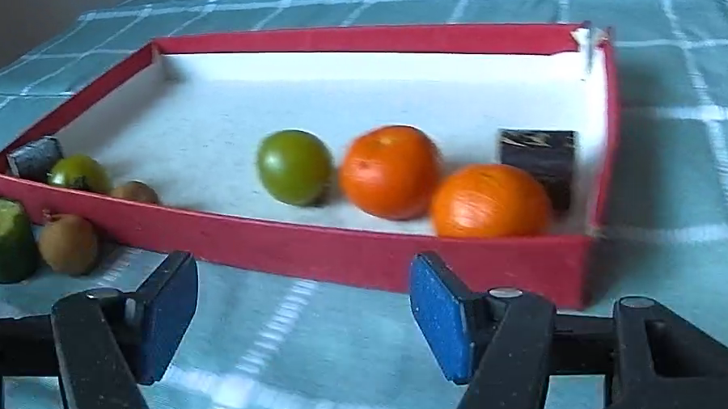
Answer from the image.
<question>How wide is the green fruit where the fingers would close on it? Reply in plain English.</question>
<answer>0.036 metres, roughly.</answer>
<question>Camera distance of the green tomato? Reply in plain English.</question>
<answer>Close to 0.292 metres.</answer>
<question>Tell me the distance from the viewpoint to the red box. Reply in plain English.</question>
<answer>It's about 0.219 metres away.</answer>
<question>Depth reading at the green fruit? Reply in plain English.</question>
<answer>Close to 0.273 metres.</answer>
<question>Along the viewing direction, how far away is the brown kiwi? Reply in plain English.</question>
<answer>Maybe 0.261 metres.</answer>
